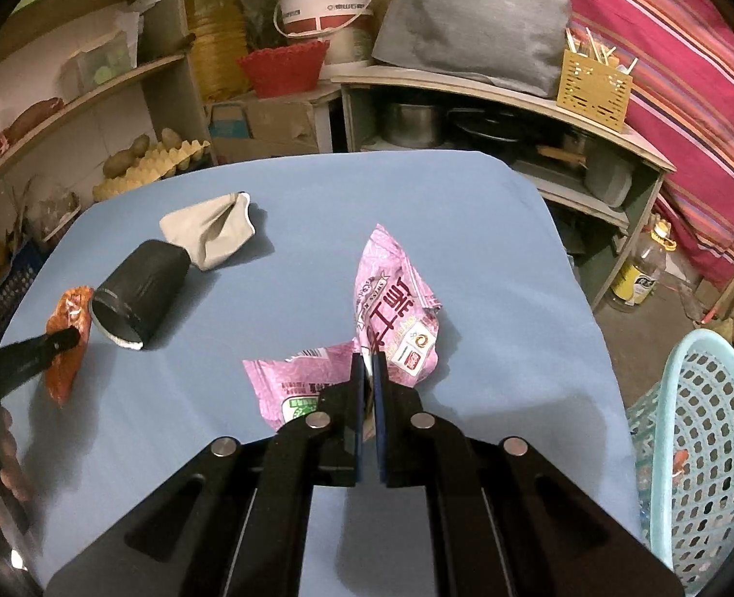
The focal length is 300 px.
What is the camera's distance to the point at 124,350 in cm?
17.6

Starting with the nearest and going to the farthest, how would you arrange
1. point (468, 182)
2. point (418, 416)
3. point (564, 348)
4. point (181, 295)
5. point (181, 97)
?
point (418, 416) → point (564, 348) → point (181, 295) → point (468, 182) → point (181, 97)

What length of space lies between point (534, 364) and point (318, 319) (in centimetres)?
13.9

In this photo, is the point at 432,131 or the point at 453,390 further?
the point at 432,131

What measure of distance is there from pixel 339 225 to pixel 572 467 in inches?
9.73

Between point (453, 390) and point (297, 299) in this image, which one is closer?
point (453, 390)

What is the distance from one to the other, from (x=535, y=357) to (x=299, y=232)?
0.677 feet

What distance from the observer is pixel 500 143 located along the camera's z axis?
56.7 centimetres

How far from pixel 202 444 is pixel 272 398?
0.073 m

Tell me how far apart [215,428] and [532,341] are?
198mm

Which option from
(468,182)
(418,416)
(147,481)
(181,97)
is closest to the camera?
(418,416)

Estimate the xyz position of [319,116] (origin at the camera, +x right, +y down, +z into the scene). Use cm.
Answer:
(-9.5, -36.5, 51.8)

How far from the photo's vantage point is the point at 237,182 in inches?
12.38

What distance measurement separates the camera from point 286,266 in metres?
0.224

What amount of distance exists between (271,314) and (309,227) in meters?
0.094

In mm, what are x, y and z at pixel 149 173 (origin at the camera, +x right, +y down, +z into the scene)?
(-523, -296, 531)

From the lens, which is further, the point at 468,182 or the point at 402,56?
the point at 402,56

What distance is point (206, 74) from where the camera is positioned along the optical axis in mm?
543

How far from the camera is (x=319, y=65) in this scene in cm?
53.9

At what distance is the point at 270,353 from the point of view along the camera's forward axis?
0.176 m

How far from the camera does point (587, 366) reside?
15.1 centimetres

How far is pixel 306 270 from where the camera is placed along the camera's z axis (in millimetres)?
221

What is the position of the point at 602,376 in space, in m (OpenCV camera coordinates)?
(0.152, 0.052, 0.145)
